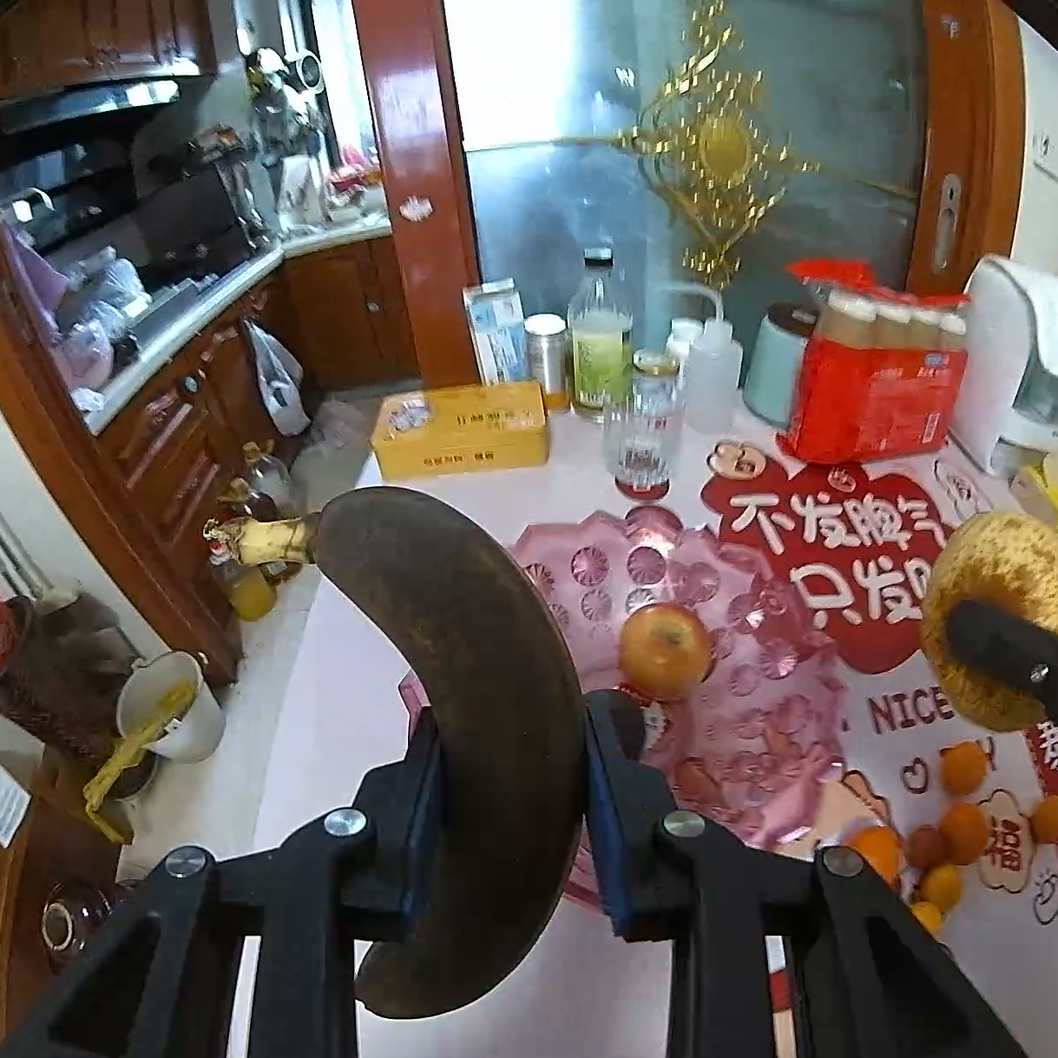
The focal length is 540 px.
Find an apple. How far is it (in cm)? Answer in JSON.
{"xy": [664, 640], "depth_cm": 33.2}
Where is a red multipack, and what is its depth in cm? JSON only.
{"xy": [886, 354], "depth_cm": 41.4}
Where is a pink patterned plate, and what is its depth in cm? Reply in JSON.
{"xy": [746, 753], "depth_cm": 31.5}
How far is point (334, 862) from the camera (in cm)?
6.8
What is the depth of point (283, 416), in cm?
156.4
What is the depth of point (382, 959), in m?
0.102
